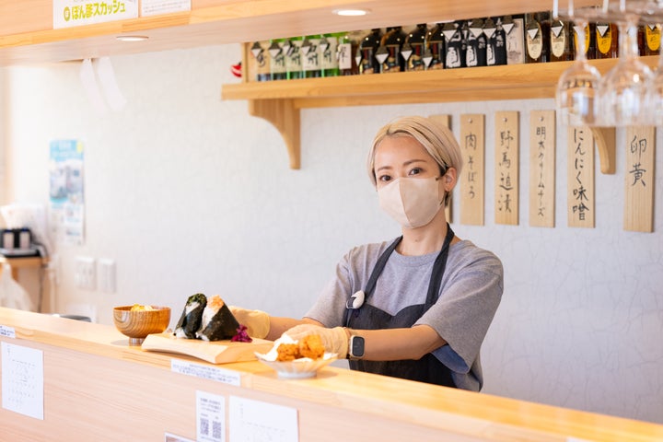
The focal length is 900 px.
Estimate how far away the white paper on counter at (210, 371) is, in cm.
191.4
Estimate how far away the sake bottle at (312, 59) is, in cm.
358.6
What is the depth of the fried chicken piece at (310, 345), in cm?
179.1
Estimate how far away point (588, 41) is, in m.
2.941
